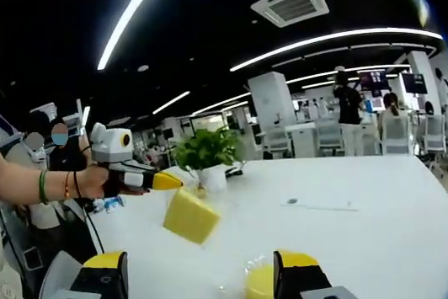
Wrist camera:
- is the yellow silicone block at (190, 218) thinner than 0.054 meters across
= No
- Of the potted plant and the yellow silicone block at (190, 218), which has the smaller depth?
= yellow silicone block
